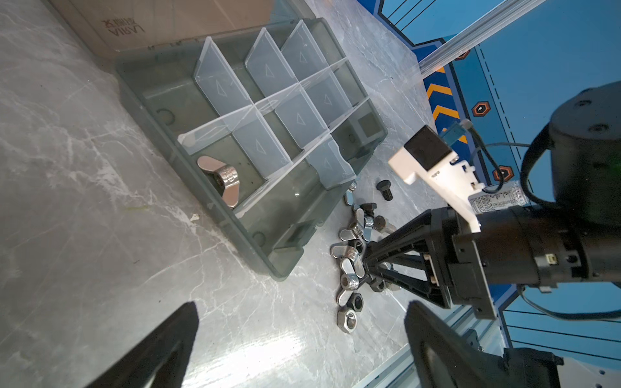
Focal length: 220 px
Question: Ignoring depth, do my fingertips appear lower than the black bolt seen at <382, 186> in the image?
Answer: yes

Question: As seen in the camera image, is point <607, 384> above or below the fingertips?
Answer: below

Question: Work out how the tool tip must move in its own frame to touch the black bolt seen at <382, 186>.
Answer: right 0.146 m, down 0.079 m and forward 0.284 m

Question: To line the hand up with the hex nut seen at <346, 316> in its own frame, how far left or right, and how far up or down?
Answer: right 0.055 m and down 0.159 m

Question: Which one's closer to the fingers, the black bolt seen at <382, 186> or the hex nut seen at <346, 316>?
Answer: the hex nut

